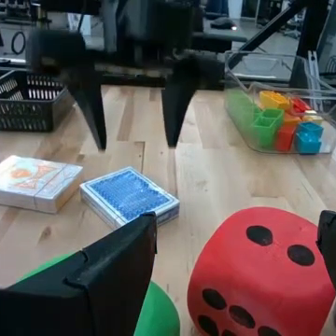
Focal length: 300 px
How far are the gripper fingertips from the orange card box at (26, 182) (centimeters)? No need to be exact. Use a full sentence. The straight-line distance between the gripper tips and the orange card box at (26, 182) is 29 centimetres.
